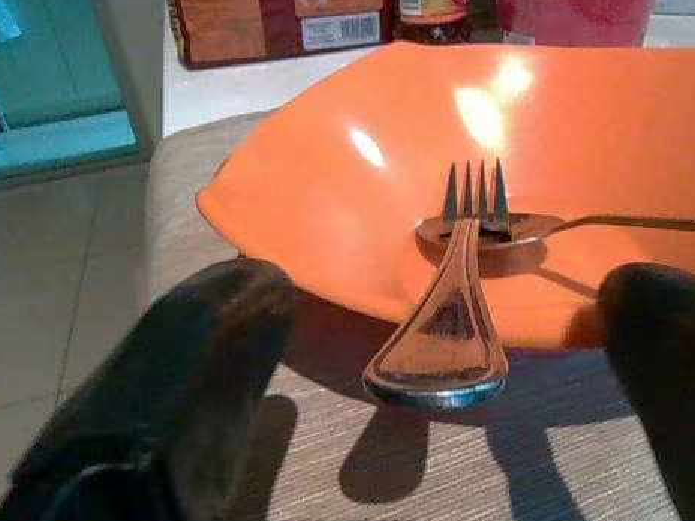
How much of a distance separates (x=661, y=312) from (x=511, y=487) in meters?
0.083

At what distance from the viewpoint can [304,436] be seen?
0.169 meters

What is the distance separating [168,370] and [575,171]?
202 mm

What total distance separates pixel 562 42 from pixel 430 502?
0.335 meters

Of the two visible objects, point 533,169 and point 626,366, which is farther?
point 533,169

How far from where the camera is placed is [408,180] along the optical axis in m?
0.238

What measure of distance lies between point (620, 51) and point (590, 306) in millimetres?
167

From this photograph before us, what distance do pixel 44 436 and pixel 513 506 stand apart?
4.55 inches

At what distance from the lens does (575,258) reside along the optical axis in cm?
20.8

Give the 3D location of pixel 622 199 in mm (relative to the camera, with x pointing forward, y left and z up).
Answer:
(219, -103, 23)

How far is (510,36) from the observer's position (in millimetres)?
410

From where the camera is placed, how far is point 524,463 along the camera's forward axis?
0.506ft

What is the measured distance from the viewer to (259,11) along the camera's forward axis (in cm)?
44.7

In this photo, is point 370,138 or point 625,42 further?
point 625,42

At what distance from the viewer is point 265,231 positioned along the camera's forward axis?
0.548 feet

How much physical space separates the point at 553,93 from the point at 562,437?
146 millimetres

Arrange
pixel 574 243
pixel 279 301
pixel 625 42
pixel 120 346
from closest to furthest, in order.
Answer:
pixel 120 346, pixel 279 301, pixel 574 243, pixel 625 42

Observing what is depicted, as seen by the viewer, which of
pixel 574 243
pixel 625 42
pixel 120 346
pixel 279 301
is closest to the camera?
pixel 120 346

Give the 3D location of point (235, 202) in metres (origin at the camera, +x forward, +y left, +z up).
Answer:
(0.170, 0.031, 0.016)

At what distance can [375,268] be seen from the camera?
0.205 meters

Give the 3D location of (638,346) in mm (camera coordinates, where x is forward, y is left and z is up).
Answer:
(89, -44, -13)

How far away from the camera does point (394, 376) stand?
87 mm

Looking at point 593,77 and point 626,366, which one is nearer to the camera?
point 626,366
